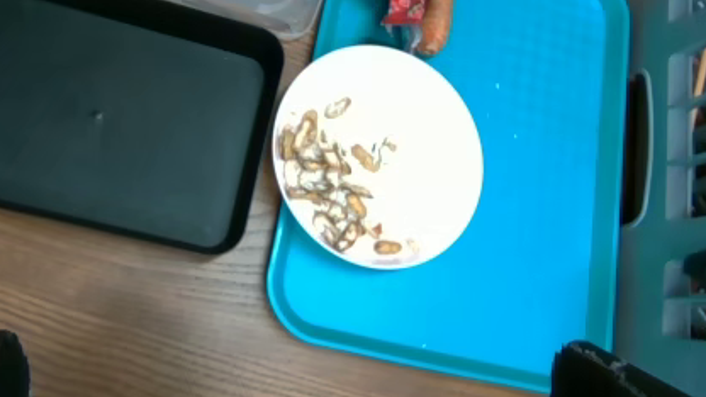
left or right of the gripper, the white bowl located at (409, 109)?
right

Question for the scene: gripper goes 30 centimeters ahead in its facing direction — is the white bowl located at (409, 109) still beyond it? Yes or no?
yes

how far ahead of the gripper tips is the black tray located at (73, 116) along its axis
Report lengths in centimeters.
~34.0 centimeters

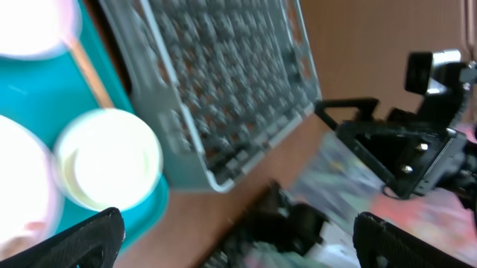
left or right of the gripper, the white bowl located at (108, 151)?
left

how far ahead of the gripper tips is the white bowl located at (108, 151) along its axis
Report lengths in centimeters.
~17.4 centimeters

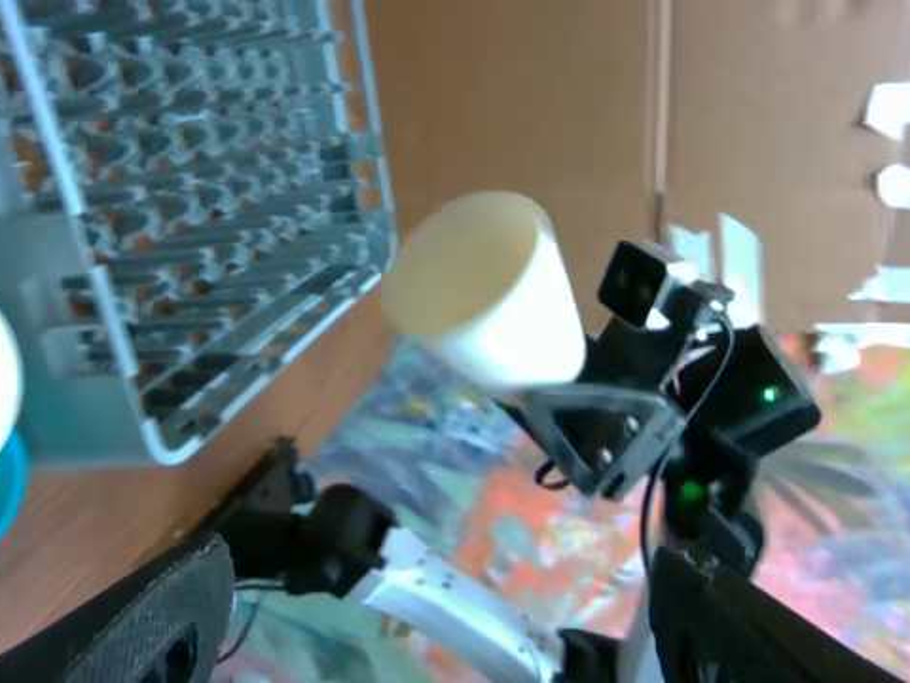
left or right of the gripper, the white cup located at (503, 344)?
right

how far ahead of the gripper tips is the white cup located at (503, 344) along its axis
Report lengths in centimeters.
~15.8 centimeters

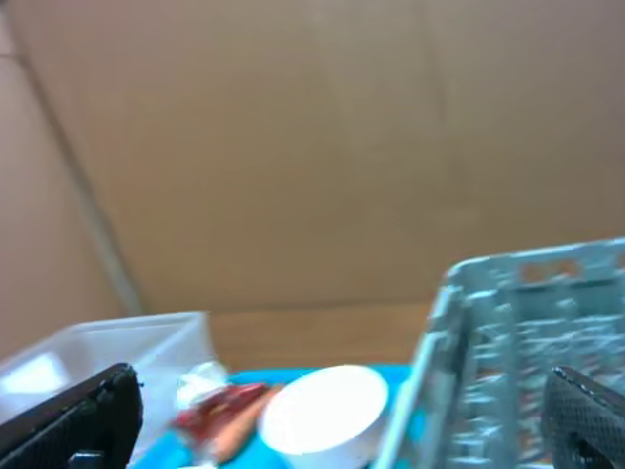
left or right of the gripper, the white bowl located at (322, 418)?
left

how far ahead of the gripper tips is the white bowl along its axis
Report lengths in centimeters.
~23.9 centimeters

